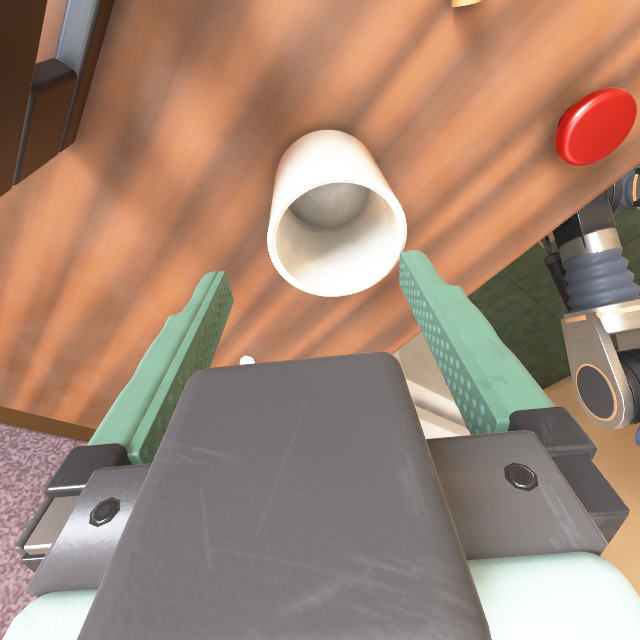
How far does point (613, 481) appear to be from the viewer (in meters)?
1.504

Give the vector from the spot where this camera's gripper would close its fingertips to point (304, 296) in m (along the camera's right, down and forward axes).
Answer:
(-0.010, 0.000, 0.130)

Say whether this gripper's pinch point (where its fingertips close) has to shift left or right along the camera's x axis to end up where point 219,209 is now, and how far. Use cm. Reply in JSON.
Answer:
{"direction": "left", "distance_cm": 6.6}

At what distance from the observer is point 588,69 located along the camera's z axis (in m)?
0.197

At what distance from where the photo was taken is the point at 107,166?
215 millimetres

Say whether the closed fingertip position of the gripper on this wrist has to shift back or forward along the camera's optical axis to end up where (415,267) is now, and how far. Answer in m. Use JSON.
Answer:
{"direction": "back", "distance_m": 0.022}

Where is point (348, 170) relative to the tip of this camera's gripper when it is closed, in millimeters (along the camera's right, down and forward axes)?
(16, -46, -11)

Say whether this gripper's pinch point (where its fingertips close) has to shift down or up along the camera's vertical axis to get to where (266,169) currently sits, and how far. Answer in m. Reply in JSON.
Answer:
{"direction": "up", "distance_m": 0.075}

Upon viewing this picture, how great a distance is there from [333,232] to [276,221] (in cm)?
8.3

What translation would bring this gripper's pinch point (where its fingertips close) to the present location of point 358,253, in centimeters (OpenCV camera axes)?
(2.6, -2.1, 4.8)

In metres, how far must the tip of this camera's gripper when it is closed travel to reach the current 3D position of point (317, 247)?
0.066

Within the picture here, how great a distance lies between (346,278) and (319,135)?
0.267ft

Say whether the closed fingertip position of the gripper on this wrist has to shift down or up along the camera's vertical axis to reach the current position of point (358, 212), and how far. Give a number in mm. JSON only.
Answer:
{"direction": "up", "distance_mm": 53}

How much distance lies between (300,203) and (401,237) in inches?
3.41

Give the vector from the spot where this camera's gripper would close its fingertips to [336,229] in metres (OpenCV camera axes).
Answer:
(0.014, -0.042, 0.076)

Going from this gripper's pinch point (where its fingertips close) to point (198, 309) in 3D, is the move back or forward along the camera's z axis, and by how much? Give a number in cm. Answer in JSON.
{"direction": "back", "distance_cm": 3.3}

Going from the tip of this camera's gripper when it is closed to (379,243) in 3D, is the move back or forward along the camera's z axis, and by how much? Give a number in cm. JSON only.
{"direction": "forward", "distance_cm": 3.6}

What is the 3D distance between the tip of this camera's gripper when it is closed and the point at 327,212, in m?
0.090

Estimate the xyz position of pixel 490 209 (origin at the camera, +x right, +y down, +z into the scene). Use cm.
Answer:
(12.3, -7.9, 25.2)

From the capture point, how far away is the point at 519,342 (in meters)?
1.608
